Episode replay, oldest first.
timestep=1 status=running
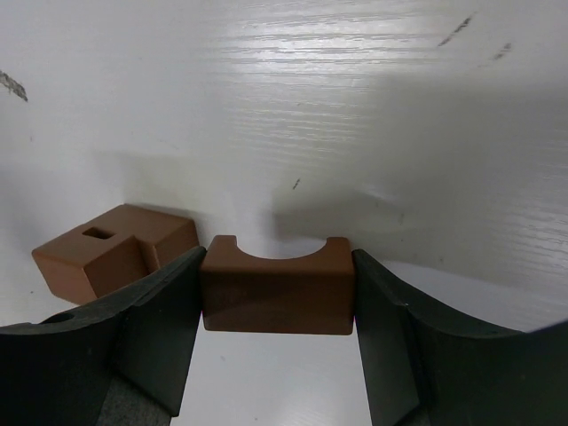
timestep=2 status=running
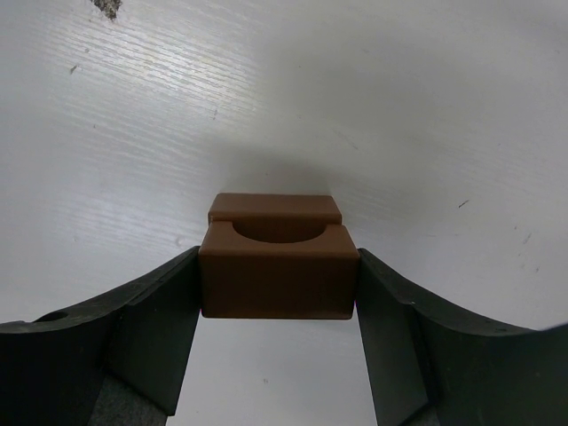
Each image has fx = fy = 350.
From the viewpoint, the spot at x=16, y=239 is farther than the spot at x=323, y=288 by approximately 52 mm.
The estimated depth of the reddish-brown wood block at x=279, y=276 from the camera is 127 mm.
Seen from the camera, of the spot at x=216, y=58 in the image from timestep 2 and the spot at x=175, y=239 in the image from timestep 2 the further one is the spot at x=175, y=239 in the image from timestep 2.
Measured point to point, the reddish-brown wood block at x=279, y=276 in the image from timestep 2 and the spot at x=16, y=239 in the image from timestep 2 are 151 mm apart.
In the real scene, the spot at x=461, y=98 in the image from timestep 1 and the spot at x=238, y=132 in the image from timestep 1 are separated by 90 mm, point to point.
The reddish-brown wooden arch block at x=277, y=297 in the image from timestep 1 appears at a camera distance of 128 mm.
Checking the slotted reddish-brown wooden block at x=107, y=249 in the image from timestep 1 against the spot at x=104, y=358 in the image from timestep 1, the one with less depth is the spot at x=104, y=358 in the image from timestep 1.
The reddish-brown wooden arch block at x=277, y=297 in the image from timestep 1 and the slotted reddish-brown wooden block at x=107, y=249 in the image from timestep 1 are 92 mm apart.
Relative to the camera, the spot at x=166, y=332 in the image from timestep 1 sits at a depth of 100 mm.
